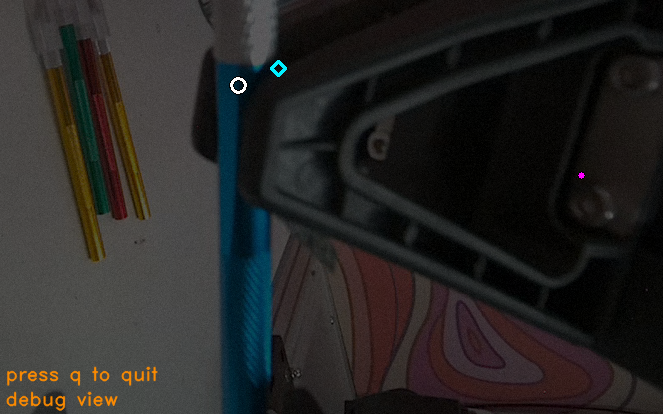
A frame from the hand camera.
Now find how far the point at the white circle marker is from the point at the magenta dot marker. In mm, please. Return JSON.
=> {"value_mm": 73}
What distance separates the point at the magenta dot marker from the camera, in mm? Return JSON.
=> {"value_mm": 117}
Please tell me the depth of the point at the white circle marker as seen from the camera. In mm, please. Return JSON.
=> {"value_mm": 68}
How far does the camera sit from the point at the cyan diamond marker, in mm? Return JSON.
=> {"value_mm": 75}
